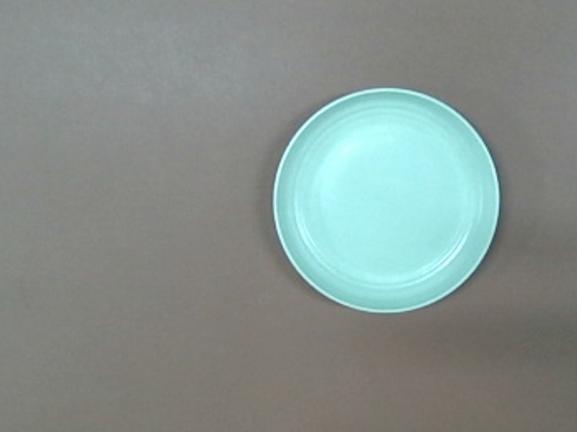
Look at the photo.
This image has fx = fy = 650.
320 mm — is the spot at pixel (153, 283) closer than that to the camera? Return a boolean. Answer: false
So how far away from us is the green plate at (386, 198) in this picture? Answer: 587 mm
what is distance of the spot at pixel (55, 409) to the camera Answer: 655 mm
Tell me how far into the scene the spot at pixel (271, 318) sits, measured from the camera. Answer: 619 mm
Where along the depth axis is the spot at pixel (325, 19), counting from the camera? Answer: 578 mm
Depth estimate for the spot at pixel (281, 270), please. Answer: 611 mm
